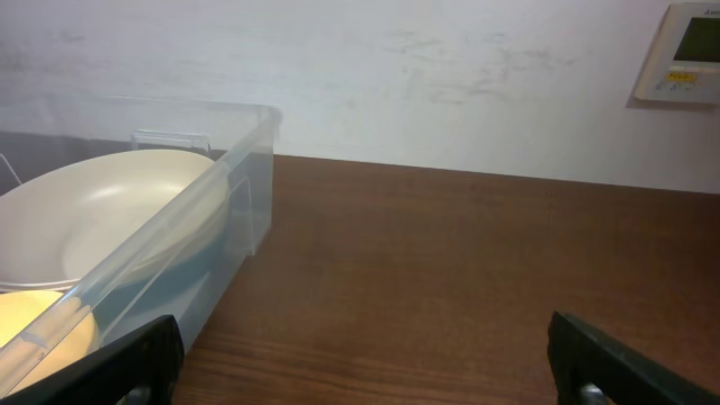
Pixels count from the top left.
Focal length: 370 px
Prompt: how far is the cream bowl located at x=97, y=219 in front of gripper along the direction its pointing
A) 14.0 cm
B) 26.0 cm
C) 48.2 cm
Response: B

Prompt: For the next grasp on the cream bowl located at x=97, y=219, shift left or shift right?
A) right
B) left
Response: B

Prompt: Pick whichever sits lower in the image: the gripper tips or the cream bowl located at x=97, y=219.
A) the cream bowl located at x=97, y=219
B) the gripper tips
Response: B

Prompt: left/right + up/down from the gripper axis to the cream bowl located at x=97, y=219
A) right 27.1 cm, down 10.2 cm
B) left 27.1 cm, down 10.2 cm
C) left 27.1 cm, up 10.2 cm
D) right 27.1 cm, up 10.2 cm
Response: B

